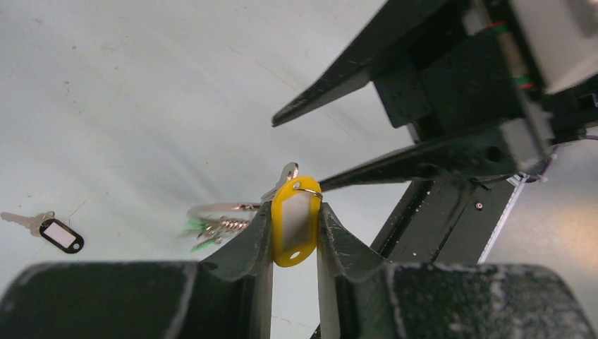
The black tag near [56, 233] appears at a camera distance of 33.2 cm.
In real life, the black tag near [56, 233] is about 4.9 cm long.
